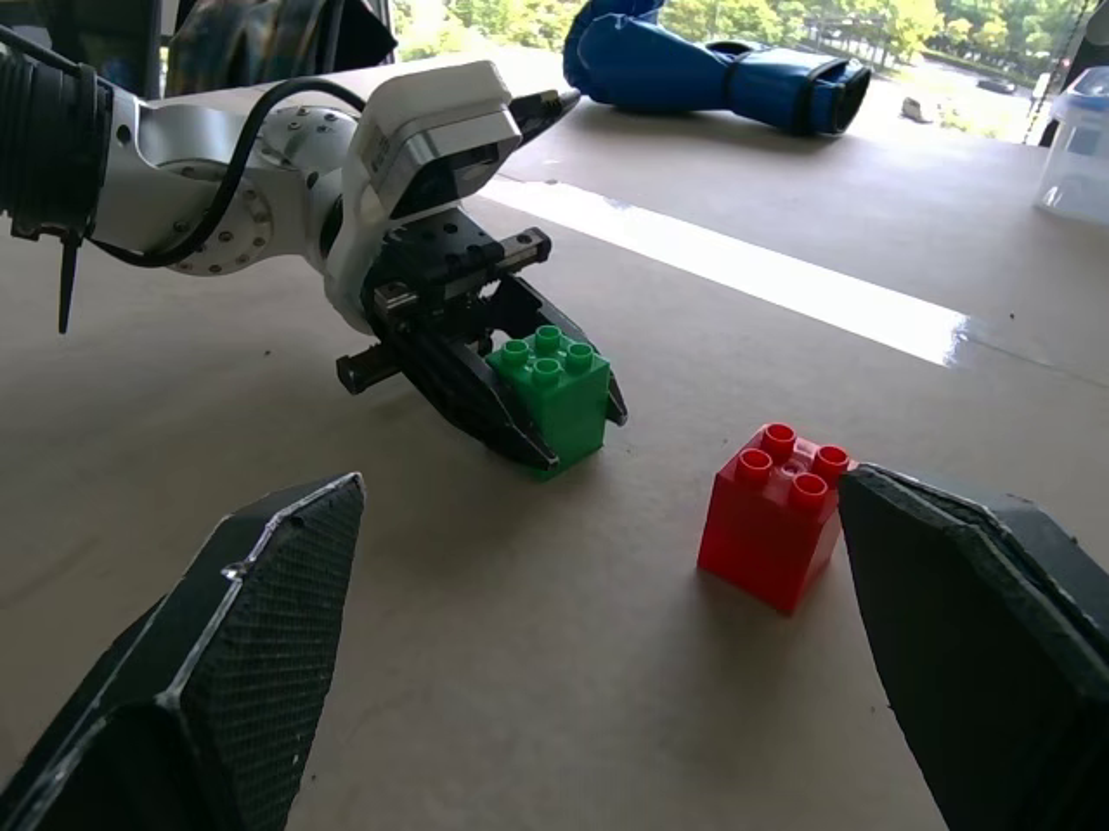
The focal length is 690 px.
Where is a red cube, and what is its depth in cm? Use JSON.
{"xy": [775, 513], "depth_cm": 18.7}
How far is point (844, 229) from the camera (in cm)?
44.5
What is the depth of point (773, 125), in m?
0.629
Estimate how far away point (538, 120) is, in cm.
24.2
